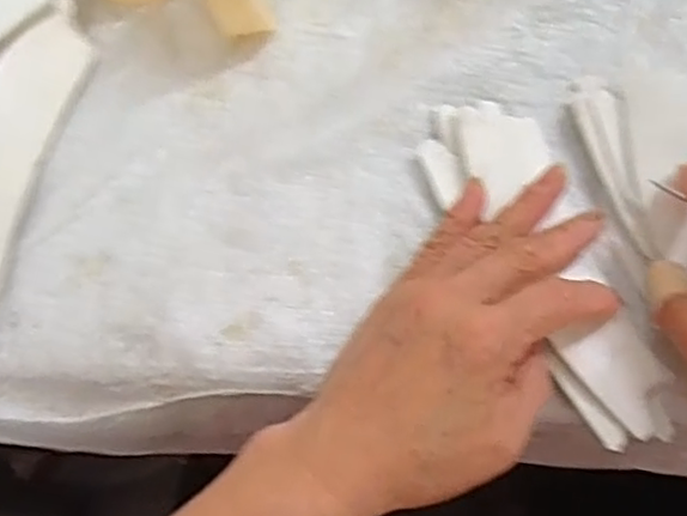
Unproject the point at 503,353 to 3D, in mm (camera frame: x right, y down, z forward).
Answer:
(56, 33, 258)

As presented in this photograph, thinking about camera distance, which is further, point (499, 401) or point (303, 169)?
point (303, 169)

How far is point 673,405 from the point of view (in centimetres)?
29.9

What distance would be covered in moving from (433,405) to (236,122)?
0.565 feet

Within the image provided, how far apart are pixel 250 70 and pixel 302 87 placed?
0.03 m

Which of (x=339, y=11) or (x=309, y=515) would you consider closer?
(x=309, y=515)

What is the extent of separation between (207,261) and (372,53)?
5.00 inches

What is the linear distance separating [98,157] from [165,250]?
5.5 cm

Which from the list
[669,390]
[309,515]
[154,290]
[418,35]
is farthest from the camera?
[418,35]

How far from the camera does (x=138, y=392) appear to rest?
1.055ft

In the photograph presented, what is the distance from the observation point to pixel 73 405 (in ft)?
1.08

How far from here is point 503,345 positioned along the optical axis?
0.846 ft

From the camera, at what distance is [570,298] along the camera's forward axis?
0.888 ft

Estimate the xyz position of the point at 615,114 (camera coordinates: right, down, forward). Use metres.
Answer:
(0.123, -0.065, 0.335)

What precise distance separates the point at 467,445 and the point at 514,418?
21 millimetres

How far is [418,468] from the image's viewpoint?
0.26m

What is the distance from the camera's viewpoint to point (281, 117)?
1.183 feet

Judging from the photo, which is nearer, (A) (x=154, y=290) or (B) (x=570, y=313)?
(B) (x=570, y=313)

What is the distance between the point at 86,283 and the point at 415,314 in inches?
5.87

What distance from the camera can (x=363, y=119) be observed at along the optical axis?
0.36 meters

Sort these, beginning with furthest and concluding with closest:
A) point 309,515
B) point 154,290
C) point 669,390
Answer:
point 154,290 → point 669,390 → point 309,515

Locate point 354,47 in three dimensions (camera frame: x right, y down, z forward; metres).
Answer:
(0.007, -0.101, 0.370)

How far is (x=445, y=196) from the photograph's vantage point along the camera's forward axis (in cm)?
32.9
